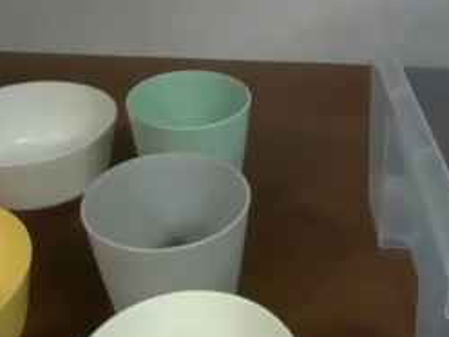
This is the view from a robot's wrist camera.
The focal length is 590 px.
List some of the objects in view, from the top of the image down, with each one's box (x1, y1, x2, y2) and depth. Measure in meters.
1. green cup: [127, 71, 252, 168], 0.394 m
2. white cup: [81, 152, 250, 312], 0.319 m

